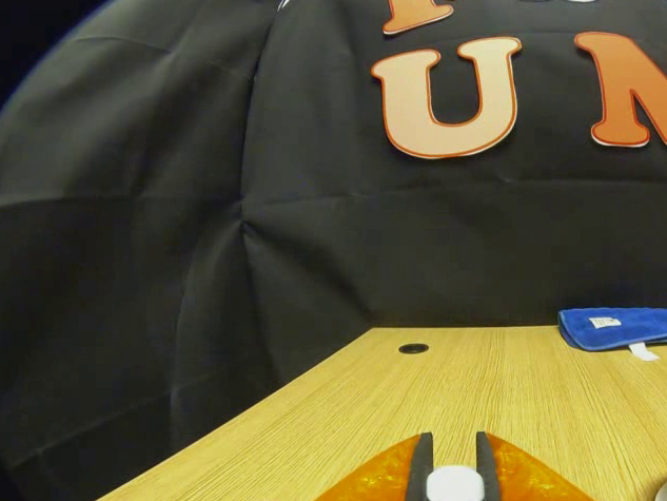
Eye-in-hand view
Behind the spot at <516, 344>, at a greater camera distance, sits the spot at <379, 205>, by 18 cm.
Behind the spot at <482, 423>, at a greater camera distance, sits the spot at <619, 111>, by 12 cm.
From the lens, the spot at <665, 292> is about 41 cm away.
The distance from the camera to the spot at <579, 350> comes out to 43 cm.
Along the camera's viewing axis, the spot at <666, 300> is 41 cm out.
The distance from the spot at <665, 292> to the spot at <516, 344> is 34 cm.
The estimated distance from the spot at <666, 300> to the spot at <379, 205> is 64 cm.
